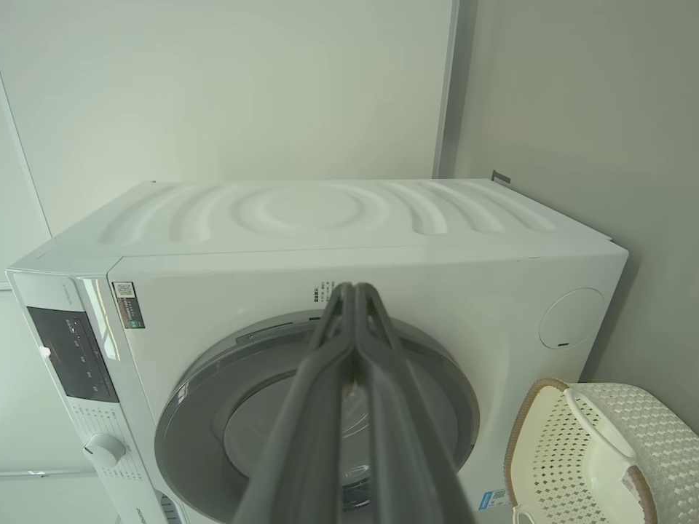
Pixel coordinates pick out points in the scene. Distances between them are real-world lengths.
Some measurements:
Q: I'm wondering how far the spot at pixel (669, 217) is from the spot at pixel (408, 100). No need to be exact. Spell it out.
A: seven hundred sixty-nine millimetres
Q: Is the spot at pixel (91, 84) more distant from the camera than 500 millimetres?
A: yes
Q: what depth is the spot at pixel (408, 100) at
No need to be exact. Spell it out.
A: one thousand thirty-seven millimetres
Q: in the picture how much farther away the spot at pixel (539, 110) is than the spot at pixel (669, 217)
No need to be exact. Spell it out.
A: two hundred thirty-nine millimetres
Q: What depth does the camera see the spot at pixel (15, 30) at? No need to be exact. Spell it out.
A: eight hundred seven millimetres
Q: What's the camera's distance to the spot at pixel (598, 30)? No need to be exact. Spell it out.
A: five hundred nineteen millimetres
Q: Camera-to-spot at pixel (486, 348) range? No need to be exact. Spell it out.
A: four hundred seventy-four millimetres
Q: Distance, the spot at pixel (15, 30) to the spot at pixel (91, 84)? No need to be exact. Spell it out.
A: one hundred eighty millimetres
